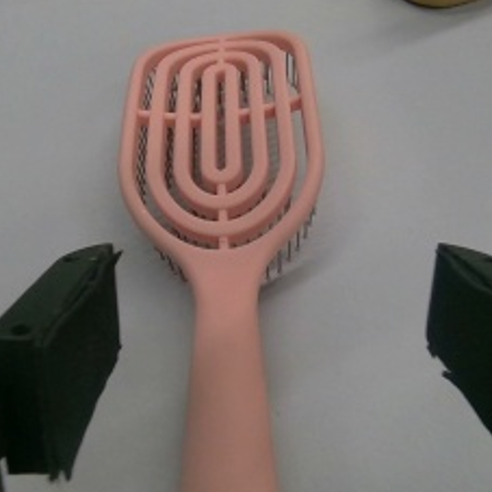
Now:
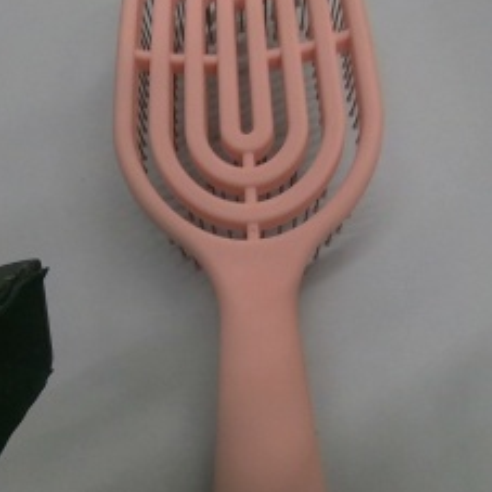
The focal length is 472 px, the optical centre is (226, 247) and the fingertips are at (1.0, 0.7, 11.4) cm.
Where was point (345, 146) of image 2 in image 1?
[297, 179]
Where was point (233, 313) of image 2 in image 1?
[206, 307]
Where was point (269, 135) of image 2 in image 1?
[238, 171]
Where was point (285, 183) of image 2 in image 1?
[250, 206]
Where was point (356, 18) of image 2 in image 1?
[305, 84]
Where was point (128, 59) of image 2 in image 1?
[132, 116]
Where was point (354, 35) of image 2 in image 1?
[303, 97]
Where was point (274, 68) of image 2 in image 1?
[243, 123]
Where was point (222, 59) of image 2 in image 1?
[204, 117]
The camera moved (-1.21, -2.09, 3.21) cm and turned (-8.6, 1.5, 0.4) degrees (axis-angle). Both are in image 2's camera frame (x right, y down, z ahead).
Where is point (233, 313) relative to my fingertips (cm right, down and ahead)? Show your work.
Same point in image 1: (206, 307)
Lens distortion: small
Corrected for the turn = (206, 307) rotated by (8.6, -1.5, -0.4) degrees = (194, 236)
Disparity in y = 236 - 313 = -77 px
Pixels from centre = 236 - 247 = -11 px
Depth = (focal length × move down - pixels from centre × move ahead) / disparity = (472 × (-2.09) - (-11) × 3.21) / (-77) = (-986.48 - (-35.31)) / (-77) = -951.17 / (-77) = 12.4 cm
Right of the camera = (x - centre x) × depth / focal length = (233 - 226) × 12.4 / 472 = 0.2 cm
Down from the camera = (y - centre y) × depth / focal length = (313 - 247) × 12.4 / 472 = 1.7 cm
Offset = (right, down, depth) - fingertips = (0.2, 1.7, 12.4) - (1.0, 0.7, 11.4) = (-0.8, 1.0, 1.0) cm
Between the fingers? maybe
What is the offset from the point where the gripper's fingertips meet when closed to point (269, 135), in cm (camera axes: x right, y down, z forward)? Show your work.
Same point in image 1: (238, 171)
Lens distortion: small
Corrected for the turn = (238, 171) rotated by (8.6, -1.5, -0.4) degrees = (225, 96)
Disparity in x = 225 - 269 = -44 px
Pixels from centre = 225 - 226 = -1 px
Depth = (focal length × move right - pixels from centre × move ahead) / disparity = (472 × (-1.21) - (-1) × 3.21) / (-44) = (-571.12 - (-3.21)) / (-44) = -567.91 / (-44) = 12.9 cm
Right of the camera = (x - centre x) × depth / focal length = (269 - 226) × 12.9 / 472 = 1.2 cm
Down from the camera = (y - centre y) × depth / focal length = (135 - 247) × 12.9 / 472 = -3.1 cm
Offset = (right, down, depth) - fingertips = (1.2, -3.1, 12.9) - (1.0, 0.7, 11.4) = (0.2, -3.8, 1.5) cm
Between the fingers? no
